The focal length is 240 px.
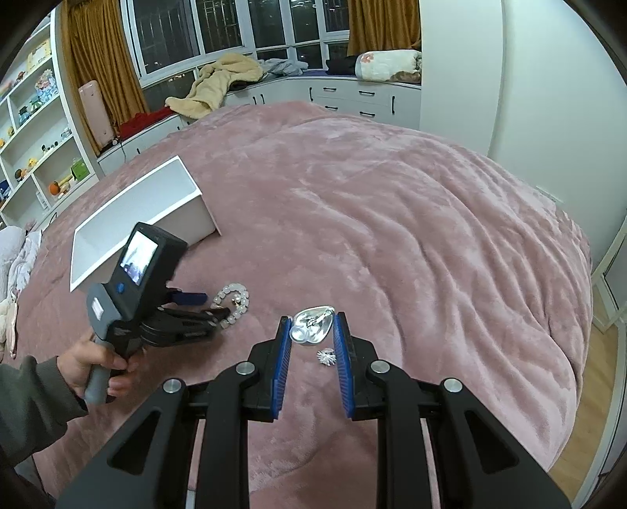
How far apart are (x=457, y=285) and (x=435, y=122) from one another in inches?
40.71

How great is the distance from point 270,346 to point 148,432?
59 millimetres

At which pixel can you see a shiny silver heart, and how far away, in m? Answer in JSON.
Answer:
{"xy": [310, 331], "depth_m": 0.120}

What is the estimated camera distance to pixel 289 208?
0.413m

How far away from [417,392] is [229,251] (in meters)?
0.350

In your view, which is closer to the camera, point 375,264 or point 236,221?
point 375,264

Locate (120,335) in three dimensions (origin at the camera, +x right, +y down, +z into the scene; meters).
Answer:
(-0.167, 0.064, 0.150)

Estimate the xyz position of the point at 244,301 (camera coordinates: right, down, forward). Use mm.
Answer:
(-90, 53, 300)

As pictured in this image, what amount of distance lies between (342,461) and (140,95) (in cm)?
244.0

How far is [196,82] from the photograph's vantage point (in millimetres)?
1557

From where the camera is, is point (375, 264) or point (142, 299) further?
point (375, 264)

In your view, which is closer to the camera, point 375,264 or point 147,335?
point 147,335

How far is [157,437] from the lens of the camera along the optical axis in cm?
3.9

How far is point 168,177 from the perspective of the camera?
16.21 inches

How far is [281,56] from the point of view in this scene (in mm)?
2080

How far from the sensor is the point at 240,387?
0.218ft

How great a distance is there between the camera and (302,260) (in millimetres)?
329

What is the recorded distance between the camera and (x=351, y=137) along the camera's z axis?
588 mm
